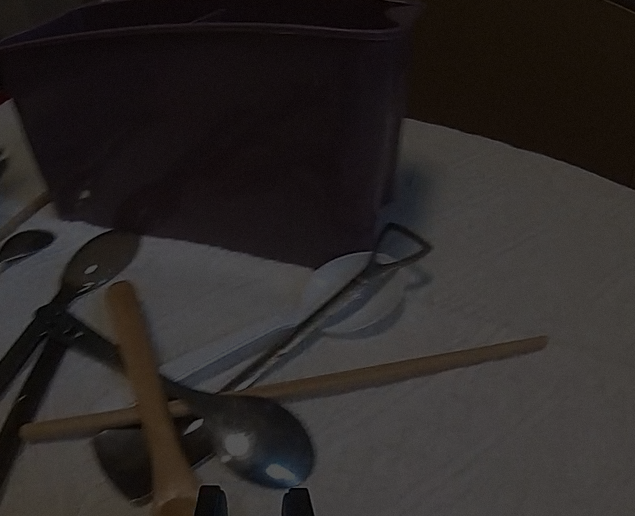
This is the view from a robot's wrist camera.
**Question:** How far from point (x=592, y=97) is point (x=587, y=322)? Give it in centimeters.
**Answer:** 48.5cm

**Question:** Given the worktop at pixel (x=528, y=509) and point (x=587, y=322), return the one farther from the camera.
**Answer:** Point (x=587, y=322)

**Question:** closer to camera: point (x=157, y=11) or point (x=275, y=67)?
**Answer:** Point (x=275, y=67)

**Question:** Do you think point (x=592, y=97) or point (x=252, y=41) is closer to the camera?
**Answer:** Point (x=252, y=41)

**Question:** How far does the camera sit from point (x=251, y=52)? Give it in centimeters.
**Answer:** 15.9cm

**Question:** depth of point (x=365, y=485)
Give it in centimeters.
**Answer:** 14.6cm

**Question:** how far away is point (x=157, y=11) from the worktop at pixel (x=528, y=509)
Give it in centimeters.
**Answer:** 28.4cm

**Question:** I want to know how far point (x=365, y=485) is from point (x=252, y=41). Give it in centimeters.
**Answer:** 15.1cm

